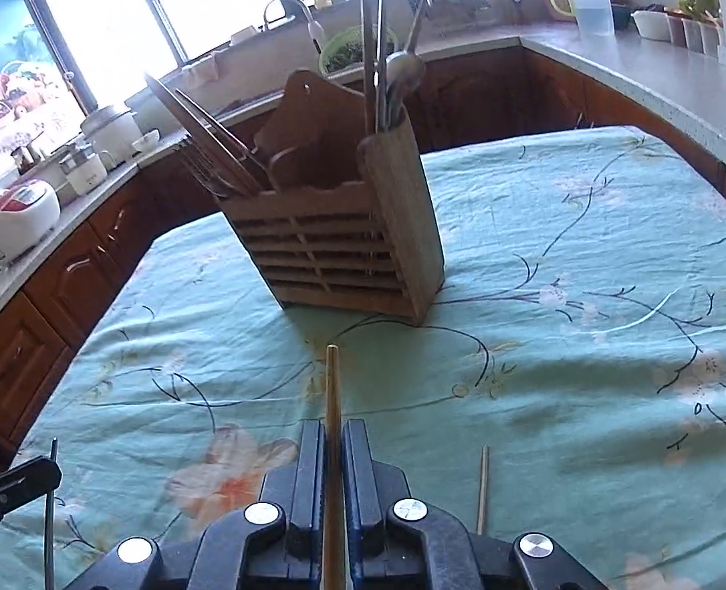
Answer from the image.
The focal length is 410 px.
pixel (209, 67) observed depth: 158.9 cm
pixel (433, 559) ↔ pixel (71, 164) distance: 180.6 cm
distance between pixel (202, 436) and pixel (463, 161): 41.1 cm
